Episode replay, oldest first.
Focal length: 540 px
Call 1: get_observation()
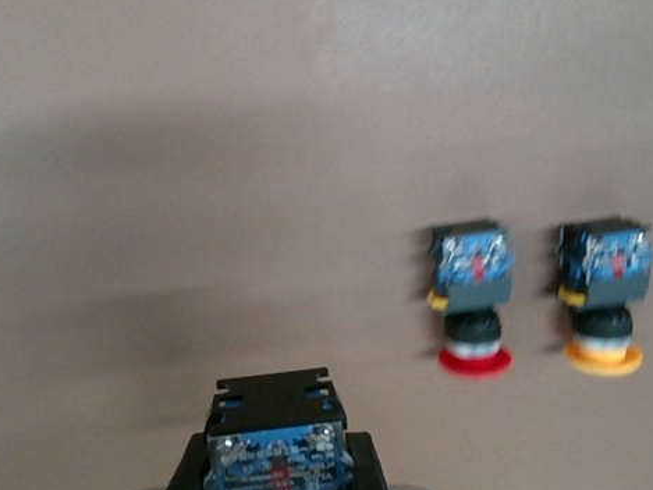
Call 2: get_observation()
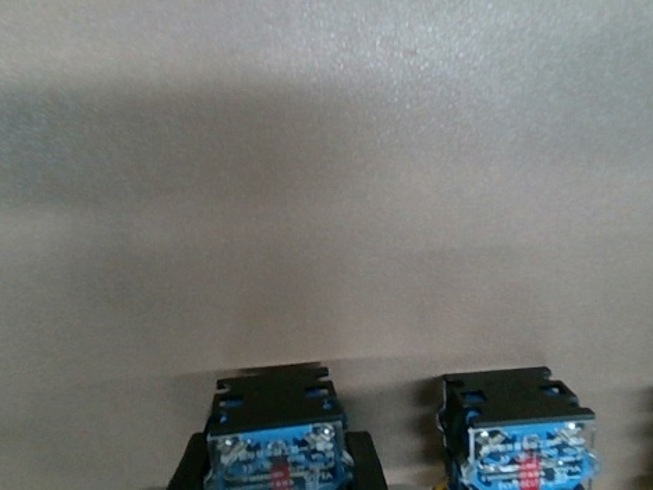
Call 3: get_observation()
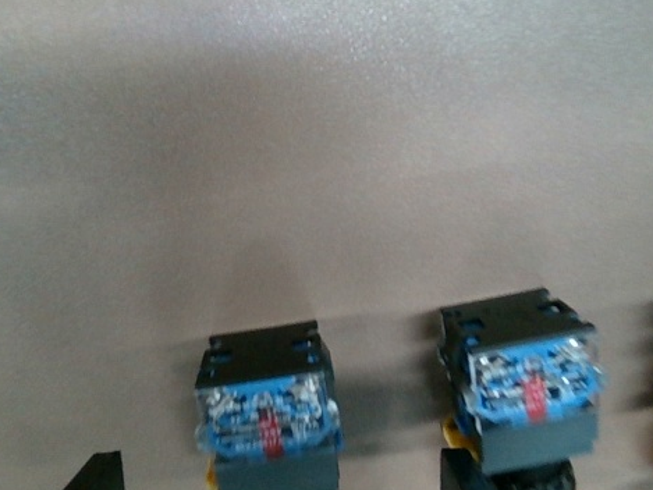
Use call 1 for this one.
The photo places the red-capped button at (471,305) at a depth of 10.4 in.
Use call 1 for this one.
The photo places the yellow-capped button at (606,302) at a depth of 10.7 in.
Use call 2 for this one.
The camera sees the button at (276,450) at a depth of 5.1 in.
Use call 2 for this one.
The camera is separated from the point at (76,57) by 5.1 in.
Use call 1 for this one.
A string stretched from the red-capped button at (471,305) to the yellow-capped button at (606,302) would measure 2.8 in.
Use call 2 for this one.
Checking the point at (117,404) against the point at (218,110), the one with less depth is the point at (218,110).
